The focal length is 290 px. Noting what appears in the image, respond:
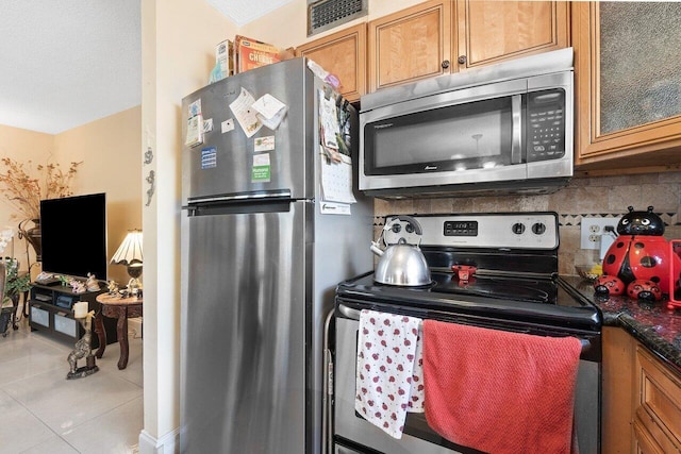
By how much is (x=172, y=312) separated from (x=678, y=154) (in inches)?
83.8

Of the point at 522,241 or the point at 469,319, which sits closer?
the point at 469,319

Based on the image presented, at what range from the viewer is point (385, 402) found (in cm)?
97

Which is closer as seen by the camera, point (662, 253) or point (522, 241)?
point (662, 253)

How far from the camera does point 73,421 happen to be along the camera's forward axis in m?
1.74

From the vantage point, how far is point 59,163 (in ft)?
13.3

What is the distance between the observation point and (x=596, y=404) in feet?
2.54

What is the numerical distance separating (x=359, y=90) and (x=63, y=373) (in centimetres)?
306

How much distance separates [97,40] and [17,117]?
8.44 feet

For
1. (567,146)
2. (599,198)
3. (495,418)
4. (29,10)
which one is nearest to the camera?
(495,418)

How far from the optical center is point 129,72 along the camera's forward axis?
2.59 meters

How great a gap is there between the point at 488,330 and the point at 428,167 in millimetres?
678

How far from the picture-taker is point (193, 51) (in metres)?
1.60

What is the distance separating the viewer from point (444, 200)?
61.3 inches

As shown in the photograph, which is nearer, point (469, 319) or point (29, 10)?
point (469, 319)

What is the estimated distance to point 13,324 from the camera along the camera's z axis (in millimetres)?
3346

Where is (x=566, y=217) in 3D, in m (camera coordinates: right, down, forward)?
(1.00, -0.04, 1.30)

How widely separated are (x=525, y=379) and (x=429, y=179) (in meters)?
0.77

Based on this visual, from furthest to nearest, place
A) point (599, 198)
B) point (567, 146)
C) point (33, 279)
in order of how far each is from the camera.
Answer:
point (33, 279)
point (599, 198)
point (567, 146)

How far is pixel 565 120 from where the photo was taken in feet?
3.33

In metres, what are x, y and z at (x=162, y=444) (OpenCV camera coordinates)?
(-0.86, 1.06, 1.42)

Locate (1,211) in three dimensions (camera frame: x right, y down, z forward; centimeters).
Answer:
(-423, -20, 366)

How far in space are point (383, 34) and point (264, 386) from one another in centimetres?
164
